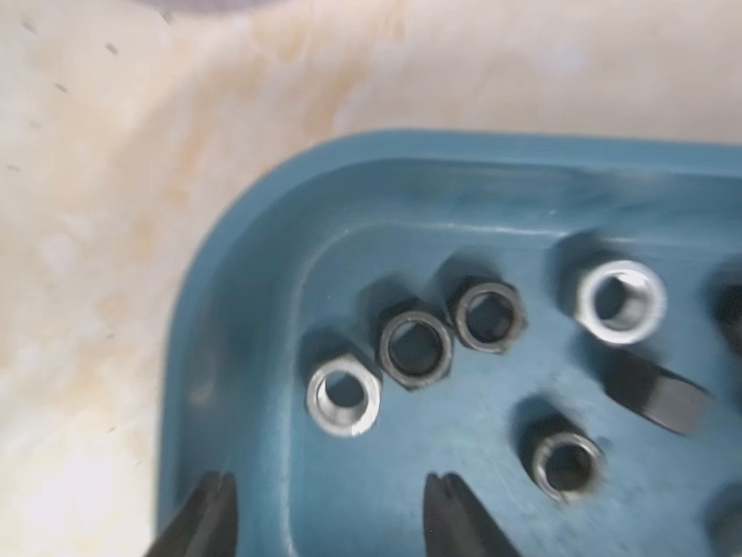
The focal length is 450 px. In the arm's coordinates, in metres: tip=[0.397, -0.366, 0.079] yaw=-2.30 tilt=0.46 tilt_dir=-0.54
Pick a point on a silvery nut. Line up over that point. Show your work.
Silvery nut: at (343, 398)
Where the gripper would land: (330, 390)
Error right in the picture ≈ 0.005 m
Error up in the picture ≈ -0.002 m
Picture right, in the arm's axes = (cos(yaw), sin(yaw)) = (cos(-2.30), sin(-2.30)) = (-0.666, -0.746)
Picture up, in the arm's axes = (-sin(yaw), cos(yaw)) = (0.746, -0.666)
Move = error right * picture right + error up * picture up = 0.005 * (-0.666, -0.746) + (-0.002) * (0.746, -0.666) = (-0.005, -0.002) m
Goal = tip + move = (0.397, -0.366) + (-0.005, -0.002) = (0.392, -0.368) m
Distance to move = sqrt((-0.005)^2 + (-0.002)^2) = 0.005 m
Lined up before the move (within 0.02 m)? 0.005 < 0.02, so yes
